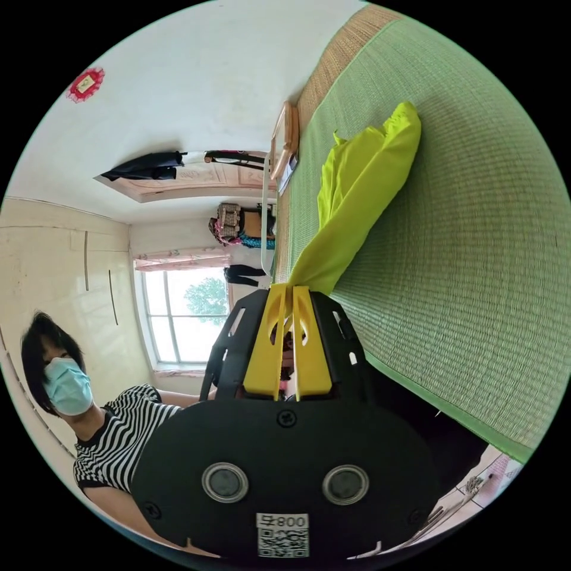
the surface at x=398, y=350 depth from viewpoint - 21 centimeters
lens-to-surface at x=183, y=165 distance - 120 centimeters
the surface at x=351, y=278 camera depth - 34 centimeters
the surface at x=217, y=176 camera distance - 163 centimeters
